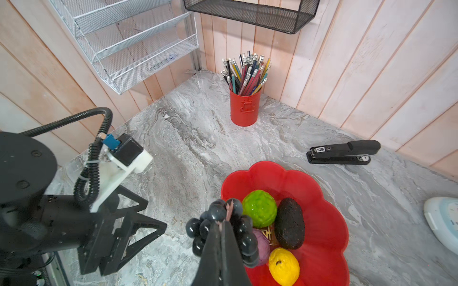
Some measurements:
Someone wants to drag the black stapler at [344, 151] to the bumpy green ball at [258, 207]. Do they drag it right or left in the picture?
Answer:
Left
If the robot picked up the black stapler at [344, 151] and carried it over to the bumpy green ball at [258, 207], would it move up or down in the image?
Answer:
Down
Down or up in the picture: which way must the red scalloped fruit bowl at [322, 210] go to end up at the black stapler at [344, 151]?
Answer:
Up
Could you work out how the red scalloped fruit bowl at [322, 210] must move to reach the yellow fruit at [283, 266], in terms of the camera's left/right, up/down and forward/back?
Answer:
Left: 104 mm, down: 65 mm, back: 58 mm
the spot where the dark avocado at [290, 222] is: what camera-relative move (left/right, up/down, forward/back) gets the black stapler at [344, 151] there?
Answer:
Left: 173 mm, down: 119 mm, back: 90 mm
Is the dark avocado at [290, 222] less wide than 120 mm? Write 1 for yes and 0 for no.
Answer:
1
